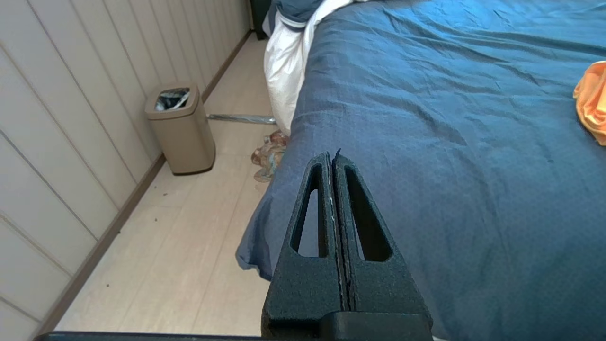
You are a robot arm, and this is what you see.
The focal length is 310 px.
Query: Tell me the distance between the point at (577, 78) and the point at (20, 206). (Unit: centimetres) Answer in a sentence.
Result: I get 121.3 centimetres.
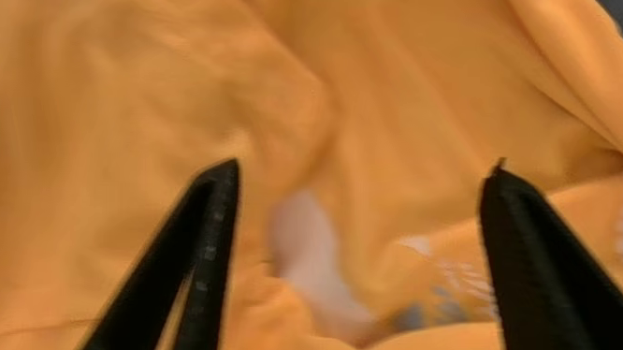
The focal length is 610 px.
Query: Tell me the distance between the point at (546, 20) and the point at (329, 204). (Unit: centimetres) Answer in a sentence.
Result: I get 8.2 centimetres.
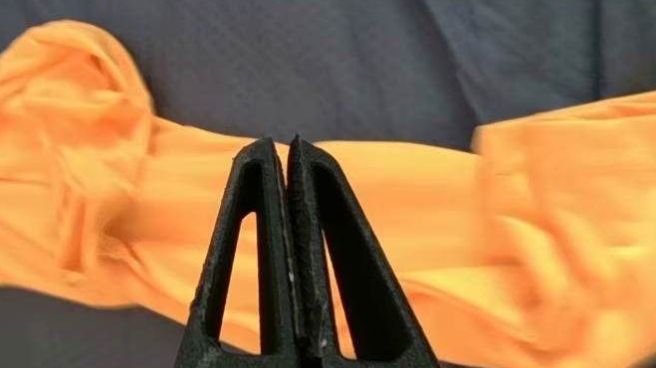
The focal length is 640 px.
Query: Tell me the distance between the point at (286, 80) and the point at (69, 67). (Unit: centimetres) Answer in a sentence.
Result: I get 14.6 centimetres.
